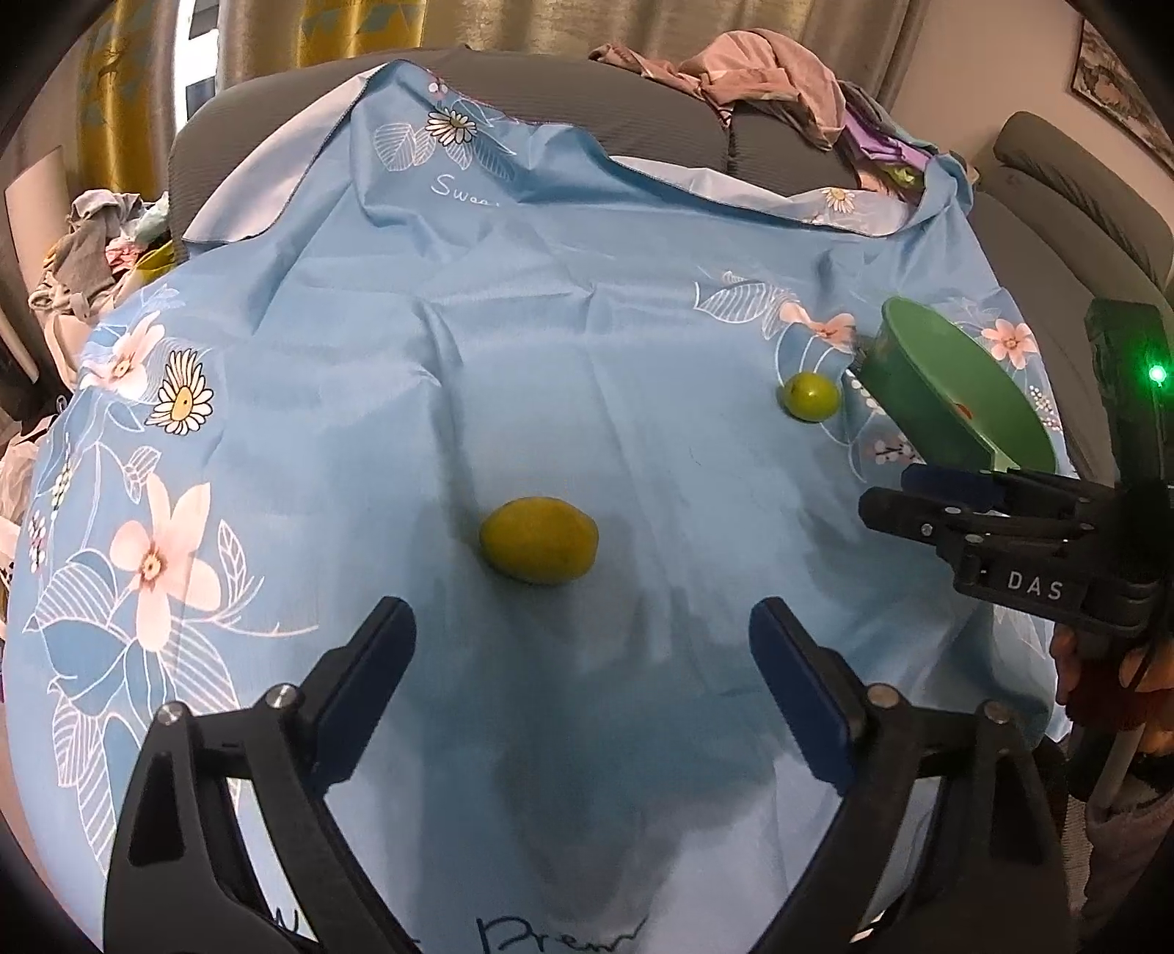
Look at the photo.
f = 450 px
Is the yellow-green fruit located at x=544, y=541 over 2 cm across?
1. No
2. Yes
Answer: 2
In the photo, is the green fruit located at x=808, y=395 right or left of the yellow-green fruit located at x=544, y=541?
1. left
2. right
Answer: 2
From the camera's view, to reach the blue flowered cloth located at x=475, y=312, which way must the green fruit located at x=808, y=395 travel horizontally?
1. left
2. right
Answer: 1
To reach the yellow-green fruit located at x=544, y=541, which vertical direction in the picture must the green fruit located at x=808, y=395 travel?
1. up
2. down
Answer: 2
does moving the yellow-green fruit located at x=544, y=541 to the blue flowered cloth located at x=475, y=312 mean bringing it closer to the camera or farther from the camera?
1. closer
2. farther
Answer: 2
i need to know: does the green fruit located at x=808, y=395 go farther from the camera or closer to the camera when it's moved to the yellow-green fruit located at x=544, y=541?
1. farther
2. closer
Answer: 2
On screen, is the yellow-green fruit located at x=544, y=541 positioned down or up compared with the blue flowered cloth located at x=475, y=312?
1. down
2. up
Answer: 1
